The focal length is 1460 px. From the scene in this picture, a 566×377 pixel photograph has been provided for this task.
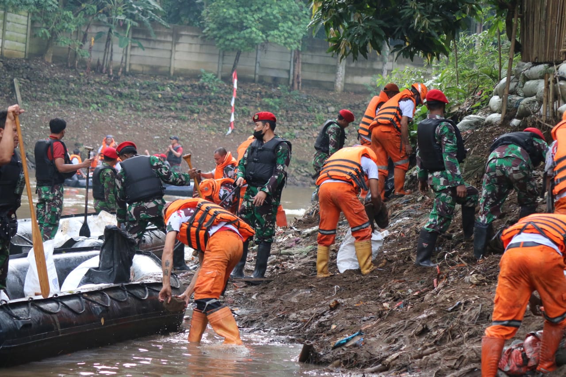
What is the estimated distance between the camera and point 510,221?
15.6m

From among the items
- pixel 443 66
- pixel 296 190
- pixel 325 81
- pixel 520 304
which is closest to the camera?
pixel 520 304

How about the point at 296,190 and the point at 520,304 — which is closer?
the point at 520,304

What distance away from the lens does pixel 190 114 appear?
2254 inches

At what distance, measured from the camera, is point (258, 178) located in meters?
17.3

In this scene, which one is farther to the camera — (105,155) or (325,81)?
(325,81)

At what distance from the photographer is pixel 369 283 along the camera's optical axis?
15.1 meters

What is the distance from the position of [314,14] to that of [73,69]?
38045 millimetres

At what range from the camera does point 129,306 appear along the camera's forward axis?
1346 centimetres

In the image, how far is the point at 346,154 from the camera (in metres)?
15.6

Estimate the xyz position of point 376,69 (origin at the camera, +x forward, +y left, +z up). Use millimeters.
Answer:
(62812, -4037, 5134)

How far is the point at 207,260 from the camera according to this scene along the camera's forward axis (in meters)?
12.4

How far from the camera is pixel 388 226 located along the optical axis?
1886cm

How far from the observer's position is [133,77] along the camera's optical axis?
59219 millimetres

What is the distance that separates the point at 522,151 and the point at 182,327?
4063 mm

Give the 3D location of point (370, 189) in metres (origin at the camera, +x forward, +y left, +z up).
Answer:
(15.66, -0.94, -0.01)

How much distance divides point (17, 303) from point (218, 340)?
2.53m

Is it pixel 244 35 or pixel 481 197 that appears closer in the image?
pixel 481 197

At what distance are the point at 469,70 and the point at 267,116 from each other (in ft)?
29.5

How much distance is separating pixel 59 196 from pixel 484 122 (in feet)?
19.9

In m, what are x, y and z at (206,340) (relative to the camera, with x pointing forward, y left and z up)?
(13.64, 0.72, -1.42)

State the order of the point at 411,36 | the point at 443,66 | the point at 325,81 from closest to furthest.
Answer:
1. the point at 411,36
2. the point at 443,66
3. the point at 325,81

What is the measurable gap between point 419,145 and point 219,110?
4311 centimetres
